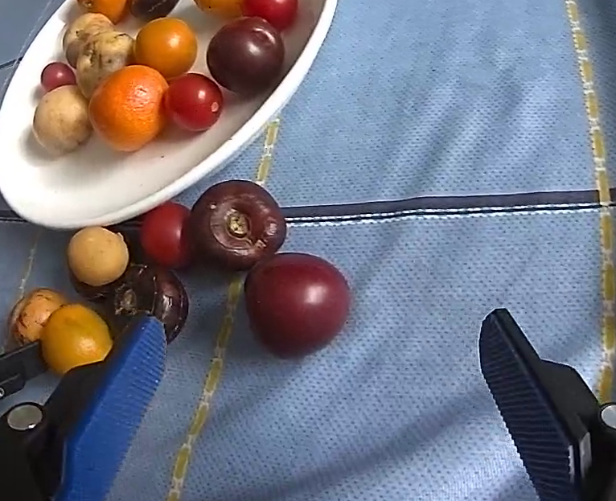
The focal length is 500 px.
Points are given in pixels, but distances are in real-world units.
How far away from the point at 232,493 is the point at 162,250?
0.111 m

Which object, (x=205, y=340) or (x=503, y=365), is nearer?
(x=503, y=365)

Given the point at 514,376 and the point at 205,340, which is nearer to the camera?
the point at 514,376

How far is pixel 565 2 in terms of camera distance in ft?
0.698

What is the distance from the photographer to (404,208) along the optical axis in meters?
0.209

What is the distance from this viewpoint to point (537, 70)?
0.207 meters

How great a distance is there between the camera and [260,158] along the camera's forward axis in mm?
247

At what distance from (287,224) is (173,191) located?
0.177 feet

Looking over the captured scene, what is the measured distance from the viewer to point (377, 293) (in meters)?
0.199

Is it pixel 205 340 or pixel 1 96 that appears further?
pixel 1 96

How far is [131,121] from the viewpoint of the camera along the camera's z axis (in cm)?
23.8

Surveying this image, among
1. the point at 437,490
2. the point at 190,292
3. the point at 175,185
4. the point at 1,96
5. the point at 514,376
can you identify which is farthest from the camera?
the point at 1,96

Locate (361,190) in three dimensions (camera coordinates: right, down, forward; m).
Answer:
(0.024, -0.027, 0.220)

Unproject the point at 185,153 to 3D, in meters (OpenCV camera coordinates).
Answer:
(-0.066, -0.050, 0.254)

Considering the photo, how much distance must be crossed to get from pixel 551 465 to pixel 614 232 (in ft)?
0.428

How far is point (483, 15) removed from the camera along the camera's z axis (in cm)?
23.0

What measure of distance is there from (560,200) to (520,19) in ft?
0.349

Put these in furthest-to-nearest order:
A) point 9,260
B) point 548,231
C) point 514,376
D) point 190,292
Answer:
point 9,260 > point 190,292 > point 548,231 > point 514,376

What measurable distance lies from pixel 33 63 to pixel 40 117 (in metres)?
0.091

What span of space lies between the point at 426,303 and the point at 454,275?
0.016 meters

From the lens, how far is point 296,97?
0.253m

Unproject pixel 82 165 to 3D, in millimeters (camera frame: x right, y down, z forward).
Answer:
(-142, -50, 285)

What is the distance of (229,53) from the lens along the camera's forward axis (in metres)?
0.226
